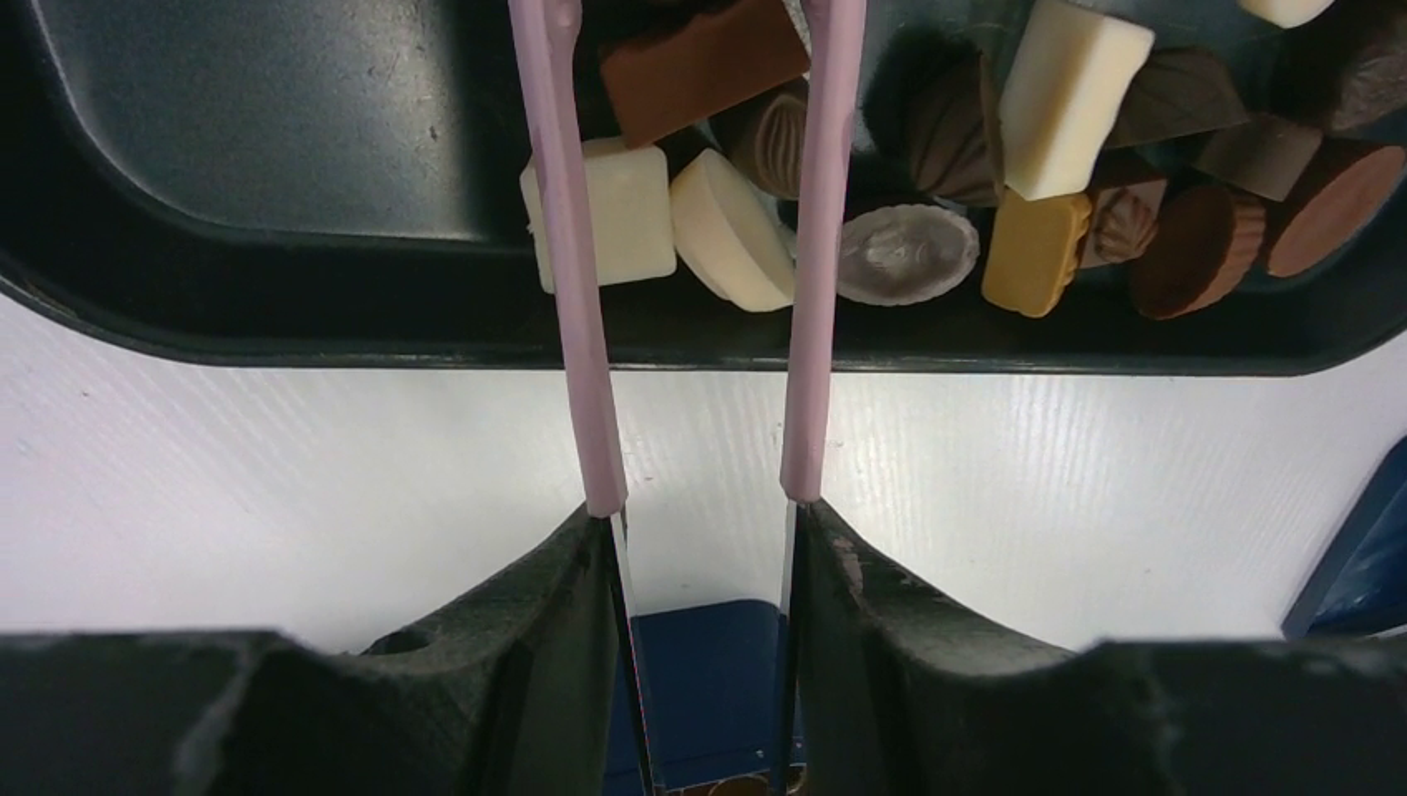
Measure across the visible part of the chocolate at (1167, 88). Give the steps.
Actual span ≈ 1.8 cm
Edges: (1159, 50), (1177, 136)
Span in the image = sqrt((1177 - 1159)^2 + (136 - 50)^2) = 88 px
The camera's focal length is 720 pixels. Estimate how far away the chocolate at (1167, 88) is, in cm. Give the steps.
Depth = focal length * actual span / span in the image = 720 * 1.8 / 88 = 14.7 cm
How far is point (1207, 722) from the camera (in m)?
0.031
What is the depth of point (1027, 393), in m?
0.223
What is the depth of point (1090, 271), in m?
0.191
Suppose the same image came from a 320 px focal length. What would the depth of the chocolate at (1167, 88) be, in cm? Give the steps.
Depth = focal length * actual span / span in the image = 320 * 1.8 / 88 = 6.5 cm
